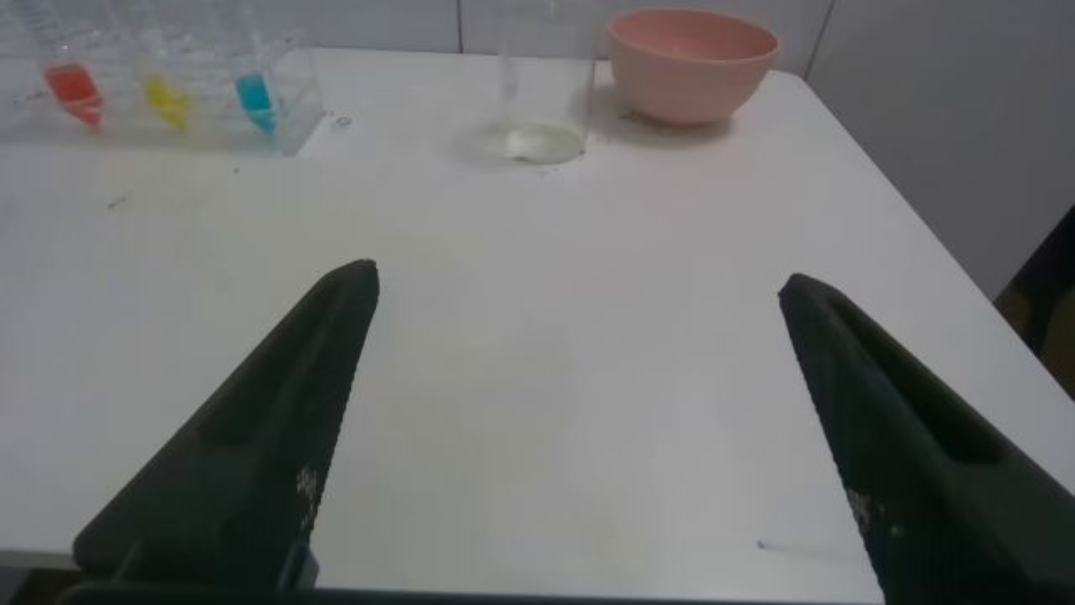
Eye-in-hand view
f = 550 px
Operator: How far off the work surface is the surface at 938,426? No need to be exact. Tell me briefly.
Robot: Measured up from the work surface, the surface at 938,426 is at 15 cm.
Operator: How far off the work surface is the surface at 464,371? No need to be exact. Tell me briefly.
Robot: The surface at 464,371 is 0 cm above the work surface.
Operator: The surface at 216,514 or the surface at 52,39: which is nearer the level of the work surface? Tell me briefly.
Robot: The one that's lower is the surface at 52,39.
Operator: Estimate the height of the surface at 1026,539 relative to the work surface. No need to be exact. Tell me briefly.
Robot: The surface at 1026,539 is 15 cm above the work surface.
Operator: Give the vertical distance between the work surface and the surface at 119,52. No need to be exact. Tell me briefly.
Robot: Relative to the work surface, the height of the surface at 119,52 is 6 cm.
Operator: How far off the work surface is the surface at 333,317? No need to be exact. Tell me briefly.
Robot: The surface at 333,317 is 15 cm above the work surface.
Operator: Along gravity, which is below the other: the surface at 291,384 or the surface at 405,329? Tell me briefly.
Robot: Of the surface at 291,384 and the surface at 405,329, the surface at 405,329 is lower.
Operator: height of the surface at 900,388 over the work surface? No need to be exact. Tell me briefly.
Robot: Relative to the work surface, the height of the surface at 900,388 is 15 cm.
